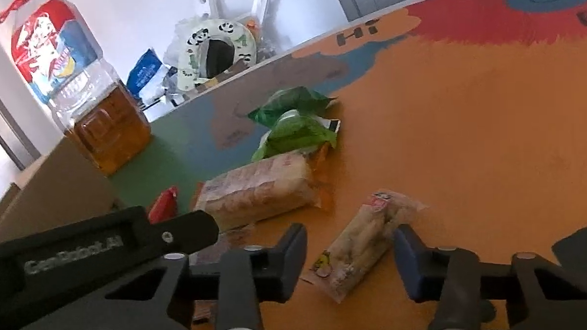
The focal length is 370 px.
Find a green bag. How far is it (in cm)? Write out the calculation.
Location: (303, 99)
Edge pixels: (248, 115), (325, 96)
Apparent span = √((325 - 248)² + (115 - 96)²) = 79 px
Physical span ≈ 6.1 cm
Depth = focal length · physical span / apparent span = 370 · 6.1 / 79 = 28.6 cm
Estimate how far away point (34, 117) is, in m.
1.955
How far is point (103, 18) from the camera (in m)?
1.668
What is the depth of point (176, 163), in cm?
35.2
